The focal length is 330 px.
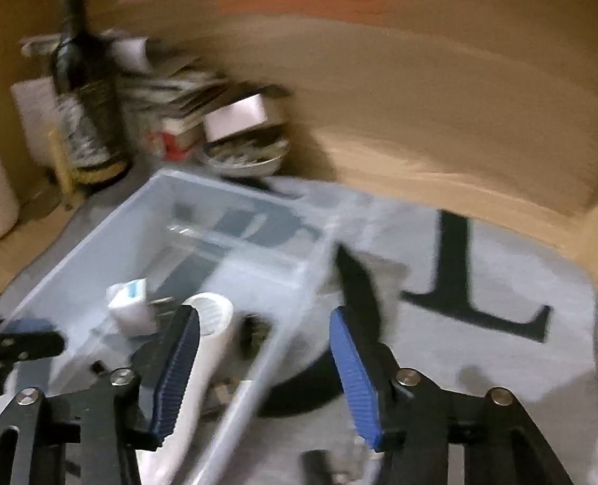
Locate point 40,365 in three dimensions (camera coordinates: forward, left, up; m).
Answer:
(0.189, 0.204, -0.102)

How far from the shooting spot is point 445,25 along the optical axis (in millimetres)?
269

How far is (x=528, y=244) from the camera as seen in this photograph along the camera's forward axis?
31.7 cm

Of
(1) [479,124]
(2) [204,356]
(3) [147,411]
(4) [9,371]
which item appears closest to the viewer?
(3) [147,411]

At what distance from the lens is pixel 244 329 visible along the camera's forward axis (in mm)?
228

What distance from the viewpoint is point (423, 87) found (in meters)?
0.324

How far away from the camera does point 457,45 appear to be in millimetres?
278

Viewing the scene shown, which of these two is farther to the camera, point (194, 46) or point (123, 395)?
point (194, 46)

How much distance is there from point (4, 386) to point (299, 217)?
0.228 m

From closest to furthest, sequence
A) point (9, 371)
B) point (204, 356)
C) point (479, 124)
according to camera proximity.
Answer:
point (9, 371)
point (204, 356)
point (479, 124)

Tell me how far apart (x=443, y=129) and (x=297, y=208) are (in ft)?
0.750

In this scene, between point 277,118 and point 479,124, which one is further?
point 277,118

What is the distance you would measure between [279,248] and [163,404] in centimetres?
21.1

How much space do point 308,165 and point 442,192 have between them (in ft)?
0.602

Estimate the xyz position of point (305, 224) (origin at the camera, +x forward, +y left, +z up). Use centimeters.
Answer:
(25.0, -0.5, 1.4)

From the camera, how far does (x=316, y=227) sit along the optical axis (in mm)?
249

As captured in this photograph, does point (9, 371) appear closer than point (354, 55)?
Yes

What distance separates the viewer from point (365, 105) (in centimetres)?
36.3

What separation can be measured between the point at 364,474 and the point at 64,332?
0.839 feet

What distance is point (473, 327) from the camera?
259 mm

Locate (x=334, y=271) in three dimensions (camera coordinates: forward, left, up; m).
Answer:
(0.299, -0.032, -0.026)

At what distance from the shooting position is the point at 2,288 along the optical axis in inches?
9.66

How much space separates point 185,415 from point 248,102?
0.309 metres
